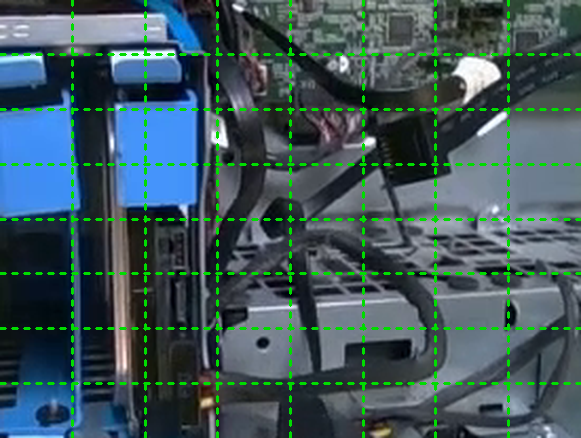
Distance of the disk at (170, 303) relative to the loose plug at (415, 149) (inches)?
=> That's roughly 3.0 inches.
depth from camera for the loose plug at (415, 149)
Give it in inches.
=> Maybe 7.1 inches.
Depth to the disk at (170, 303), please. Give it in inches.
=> The disk at (170, 303) sits about 8.5 inches away.
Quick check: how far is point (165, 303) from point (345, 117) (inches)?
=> It's about 6.3 inches.
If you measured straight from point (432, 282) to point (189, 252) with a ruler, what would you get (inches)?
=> I'd say 4.9 inches.
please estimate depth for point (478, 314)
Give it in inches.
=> It's roughly 12.0 inches from the lens.
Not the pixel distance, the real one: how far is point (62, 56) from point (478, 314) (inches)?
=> Around 6.9 inches.
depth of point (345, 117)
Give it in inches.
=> I'd say 13.9 inches.
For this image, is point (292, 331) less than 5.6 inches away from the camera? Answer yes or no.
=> No.
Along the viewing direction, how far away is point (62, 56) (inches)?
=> Roughly 7.8 inches from the viewpoint.
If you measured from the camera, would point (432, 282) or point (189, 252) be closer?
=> Closer: point (189, 252)
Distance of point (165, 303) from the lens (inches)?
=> Roughly 8.5 inches from the viewpoint.
